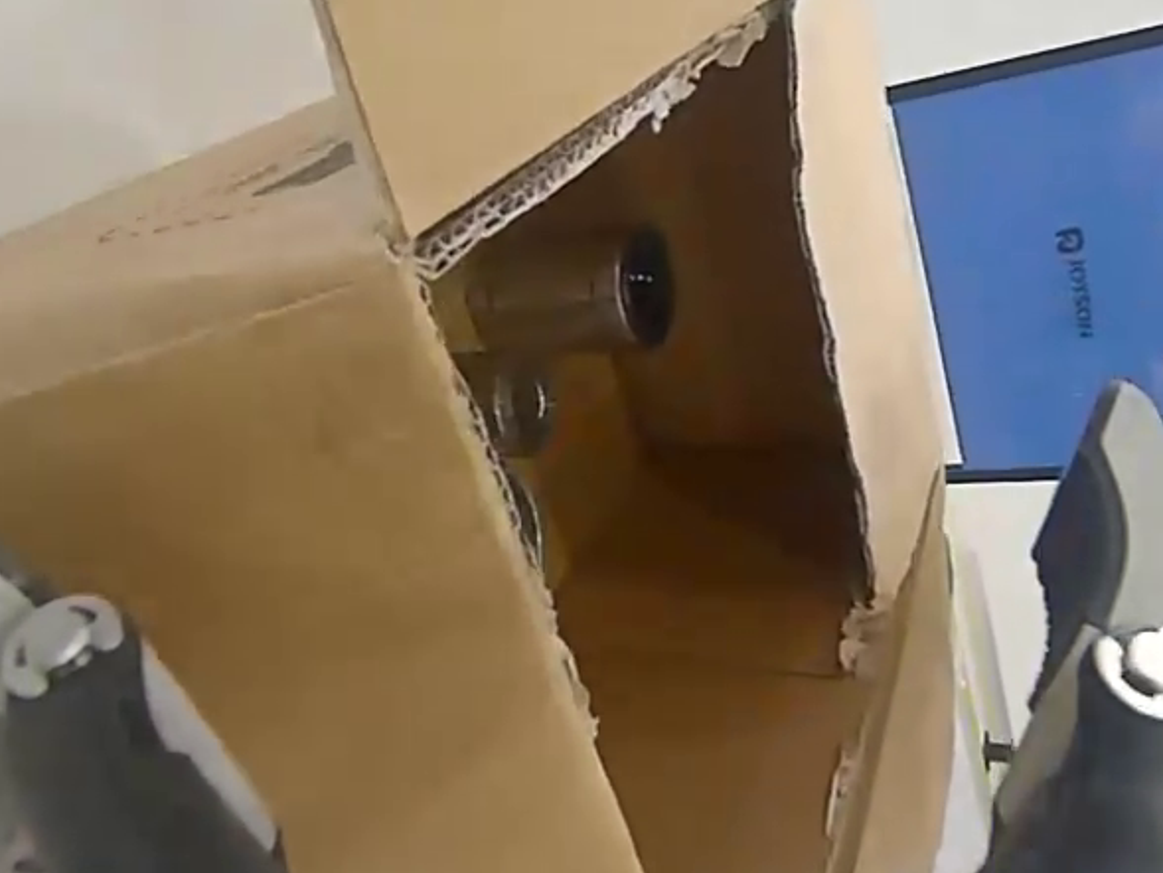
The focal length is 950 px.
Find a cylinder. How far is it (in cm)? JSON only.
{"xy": [549, 297], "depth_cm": 36.3}
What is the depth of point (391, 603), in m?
0.132
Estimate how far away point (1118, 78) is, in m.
2.707
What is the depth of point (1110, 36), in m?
2.648
